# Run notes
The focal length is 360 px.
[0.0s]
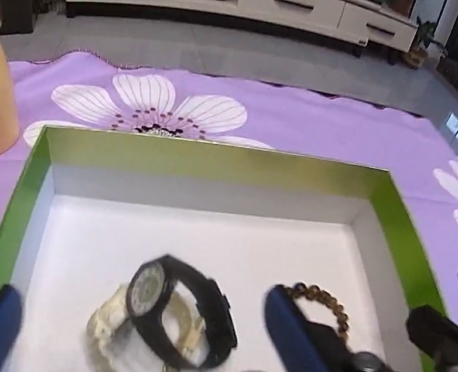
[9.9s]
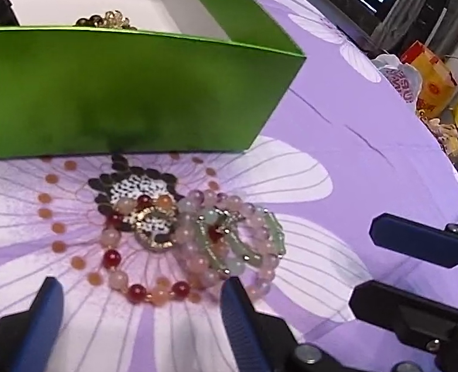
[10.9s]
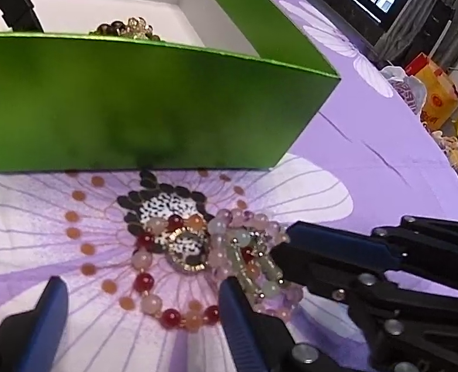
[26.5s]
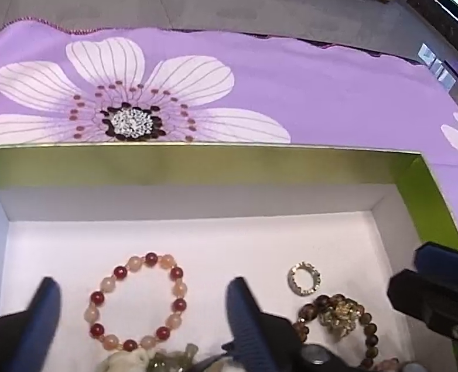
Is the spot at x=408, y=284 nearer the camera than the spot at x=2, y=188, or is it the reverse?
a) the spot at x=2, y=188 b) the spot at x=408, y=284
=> b
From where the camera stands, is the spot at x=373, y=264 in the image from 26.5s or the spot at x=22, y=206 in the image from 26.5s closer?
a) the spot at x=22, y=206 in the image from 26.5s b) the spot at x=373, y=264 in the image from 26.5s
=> a
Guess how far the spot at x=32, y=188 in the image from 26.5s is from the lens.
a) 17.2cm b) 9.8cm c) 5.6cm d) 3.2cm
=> a
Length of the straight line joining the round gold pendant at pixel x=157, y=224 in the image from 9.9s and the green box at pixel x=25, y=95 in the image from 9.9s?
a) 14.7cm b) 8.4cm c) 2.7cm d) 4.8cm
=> b
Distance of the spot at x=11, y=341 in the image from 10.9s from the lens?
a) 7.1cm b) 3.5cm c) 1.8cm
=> a
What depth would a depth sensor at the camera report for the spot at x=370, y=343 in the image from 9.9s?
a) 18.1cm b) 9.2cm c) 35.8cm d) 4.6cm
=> a
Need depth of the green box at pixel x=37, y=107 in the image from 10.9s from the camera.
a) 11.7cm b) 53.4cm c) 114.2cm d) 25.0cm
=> a
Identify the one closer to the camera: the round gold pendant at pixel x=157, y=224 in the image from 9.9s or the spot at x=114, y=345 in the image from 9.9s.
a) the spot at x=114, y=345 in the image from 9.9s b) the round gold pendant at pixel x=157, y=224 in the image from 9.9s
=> a
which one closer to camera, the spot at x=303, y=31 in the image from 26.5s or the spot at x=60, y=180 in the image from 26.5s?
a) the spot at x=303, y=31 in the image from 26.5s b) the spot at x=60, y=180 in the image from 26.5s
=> b
